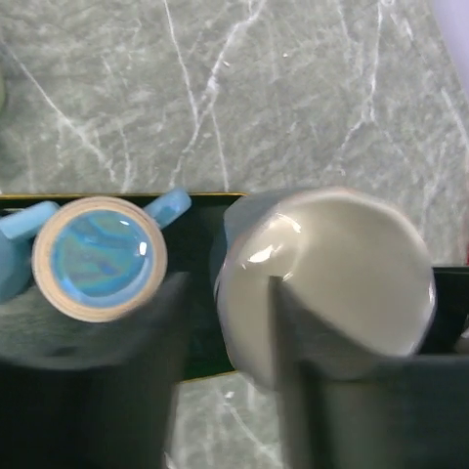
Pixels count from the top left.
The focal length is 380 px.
Which thirds line would the light blue mug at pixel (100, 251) have to cross the centre of the frame to reach: right or left?
right
From the wrist camera's view, if the gripper slides right, is it moving toward or away from the light blue mug?
away from
